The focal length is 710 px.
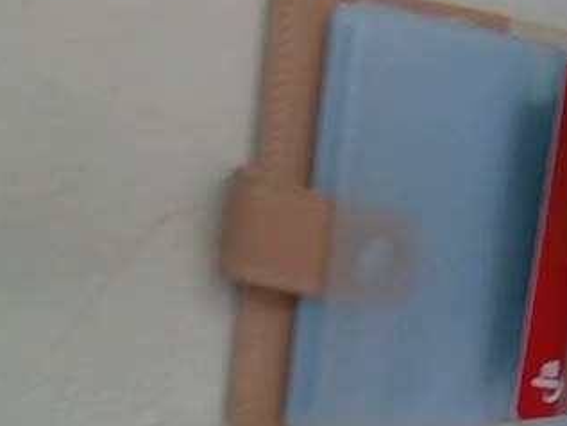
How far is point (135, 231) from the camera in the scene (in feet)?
0.490

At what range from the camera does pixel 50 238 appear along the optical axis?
144mm

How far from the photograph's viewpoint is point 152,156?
0.149m

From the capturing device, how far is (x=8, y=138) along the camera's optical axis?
13.9 cm

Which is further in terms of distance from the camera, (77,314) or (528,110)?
(528,110)

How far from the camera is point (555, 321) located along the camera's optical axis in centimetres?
16.7

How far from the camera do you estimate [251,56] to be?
0.503 ft

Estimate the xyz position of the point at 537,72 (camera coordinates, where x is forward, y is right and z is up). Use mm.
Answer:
(172, 63, 35)

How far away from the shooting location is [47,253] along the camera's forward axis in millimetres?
144

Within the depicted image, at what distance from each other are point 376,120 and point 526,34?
5.3 centimetres

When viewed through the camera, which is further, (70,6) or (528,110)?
(528,110)

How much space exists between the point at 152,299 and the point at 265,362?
0.097 ft

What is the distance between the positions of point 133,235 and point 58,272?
0.017 m

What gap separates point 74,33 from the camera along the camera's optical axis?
0.141m

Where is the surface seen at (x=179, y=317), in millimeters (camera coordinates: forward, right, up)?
(155, -23, -23)

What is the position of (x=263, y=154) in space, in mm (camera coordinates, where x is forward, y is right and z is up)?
(154, -4, 13)

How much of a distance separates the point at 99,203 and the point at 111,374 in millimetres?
37

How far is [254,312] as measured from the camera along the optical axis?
0.517 feet

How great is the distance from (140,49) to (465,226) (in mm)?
86

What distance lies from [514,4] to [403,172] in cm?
5.4

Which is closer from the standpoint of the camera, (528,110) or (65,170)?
(65,170)
